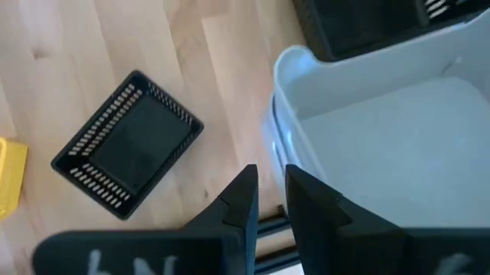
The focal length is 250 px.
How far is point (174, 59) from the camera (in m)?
0.360
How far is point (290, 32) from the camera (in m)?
0.406
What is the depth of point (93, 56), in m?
0.351
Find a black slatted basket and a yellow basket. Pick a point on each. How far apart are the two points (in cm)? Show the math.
Black slatted basket: at (115, 160), depth ~ 34.8 cm
Yellow basket: at (12, 149), depth ~ 30.6 cm
Gap across the image ~ 10.9 cm
Depth gap = 34.8 - 30.6 = 4.2 cm
Distance = sqrt(gap across the image**2 + depth gap**2) = sqrt(10.9**2 + 4.2**2) = 11.7 cm
